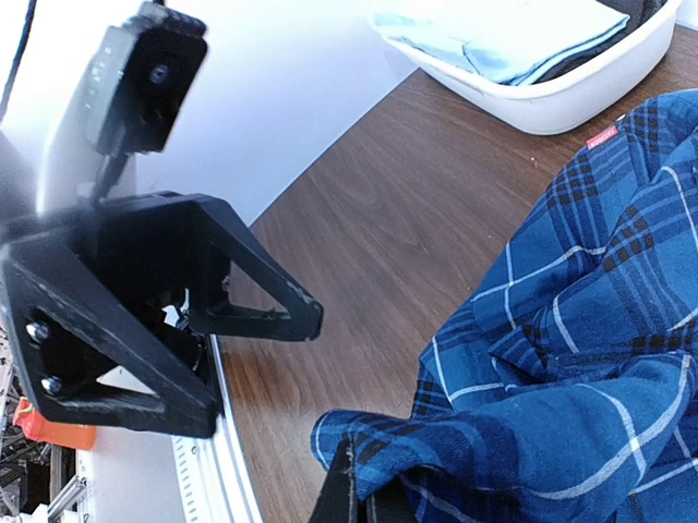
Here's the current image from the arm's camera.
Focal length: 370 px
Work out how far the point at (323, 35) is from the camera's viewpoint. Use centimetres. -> 46 cm or so.
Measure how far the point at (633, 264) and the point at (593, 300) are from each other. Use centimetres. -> It comes to 3 cm.
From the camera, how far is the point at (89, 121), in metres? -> I'd say 0.10 m.
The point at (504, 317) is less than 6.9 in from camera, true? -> No.
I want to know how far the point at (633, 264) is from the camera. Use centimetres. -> It's 15 cm away.
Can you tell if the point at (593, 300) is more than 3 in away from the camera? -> Yes.
